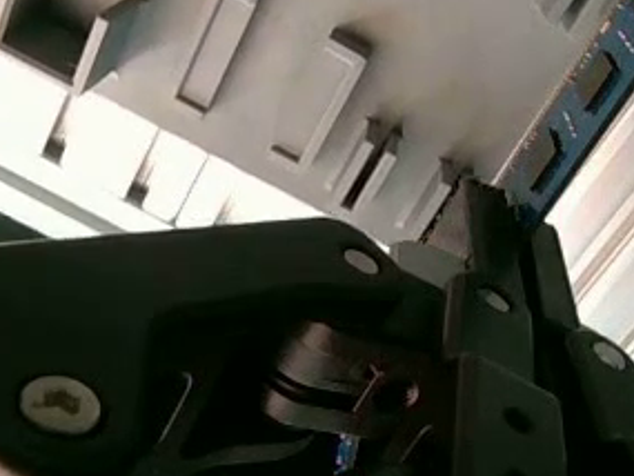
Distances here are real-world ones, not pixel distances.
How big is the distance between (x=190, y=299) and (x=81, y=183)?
1.098 ft

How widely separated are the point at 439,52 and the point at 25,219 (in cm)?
20.6

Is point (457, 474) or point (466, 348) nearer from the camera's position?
point (457, 474)

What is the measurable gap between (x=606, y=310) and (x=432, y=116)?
0.419 feet

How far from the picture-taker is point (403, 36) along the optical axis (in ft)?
1.176

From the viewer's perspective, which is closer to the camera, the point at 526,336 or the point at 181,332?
the point at 181,332

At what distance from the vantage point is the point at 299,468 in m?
0.109

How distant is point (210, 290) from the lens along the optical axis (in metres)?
0.100

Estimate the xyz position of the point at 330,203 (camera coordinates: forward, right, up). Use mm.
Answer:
(396, 7, 15)

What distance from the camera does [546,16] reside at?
1.096 feet

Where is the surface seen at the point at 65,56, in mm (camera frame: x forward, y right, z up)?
(361, -95, 69)

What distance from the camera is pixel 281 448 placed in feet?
0.361

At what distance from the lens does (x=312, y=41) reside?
365 millimetres

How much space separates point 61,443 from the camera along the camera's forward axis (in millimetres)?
74

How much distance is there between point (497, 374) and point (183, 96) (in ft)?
0.957

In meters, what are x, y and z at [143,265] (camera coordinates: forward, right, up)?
(0.100, -0.019, -0.003)

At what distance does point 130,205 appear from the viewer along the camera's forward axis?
1.376ft

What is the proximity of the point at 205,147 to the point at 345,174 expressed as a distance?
66 millimetres

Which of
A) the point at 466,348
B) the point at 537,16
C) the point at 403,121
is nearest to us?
the point at 466,348

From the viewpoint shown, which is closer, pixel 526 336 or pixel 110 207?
pixel 526 336

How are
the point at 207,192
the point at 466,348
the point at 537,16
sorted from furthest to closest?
the point at 207,192
the point at 537,16
the point at 466,348

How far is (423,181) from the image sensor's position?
385 millimetres
